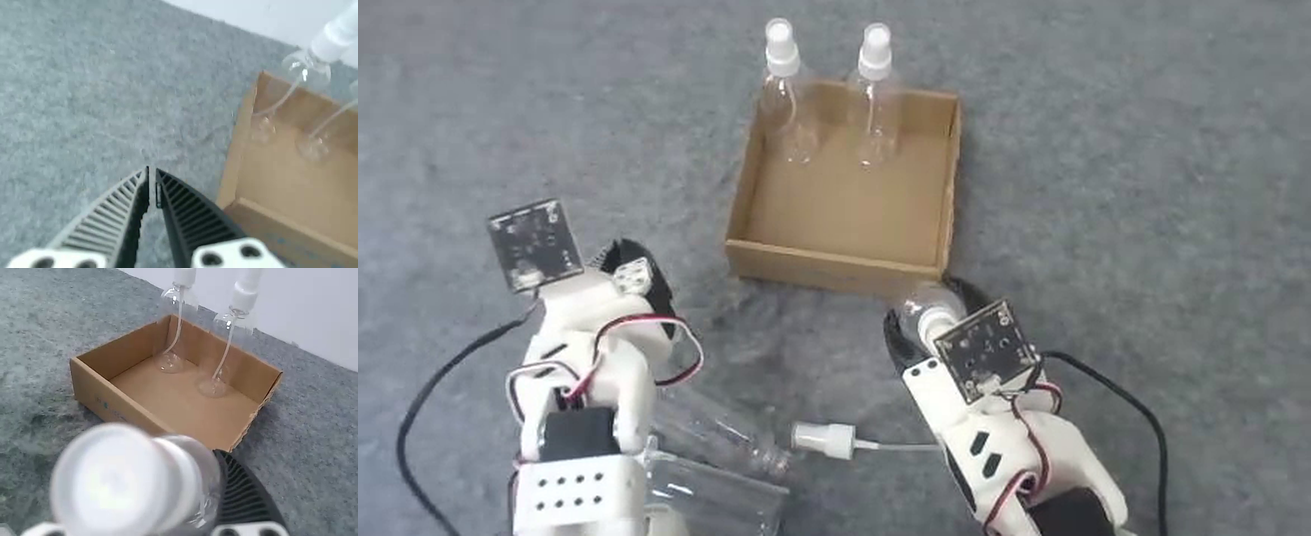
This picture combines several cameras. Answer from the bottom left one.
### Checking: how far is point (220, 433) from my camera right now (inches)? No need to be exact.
Around 10 in.

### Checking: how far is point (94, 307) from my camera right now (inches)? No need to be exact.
Around 15 in.

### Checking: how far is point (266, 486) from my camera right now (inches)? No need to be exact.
Around 9 in.

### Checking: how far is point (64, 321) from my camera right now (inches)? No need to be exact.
Around 14 in.

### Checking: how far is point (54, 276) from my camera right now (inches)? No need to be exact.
Around 17 in.

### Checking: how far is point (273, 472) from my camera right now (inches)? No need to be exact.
Around 10 in.

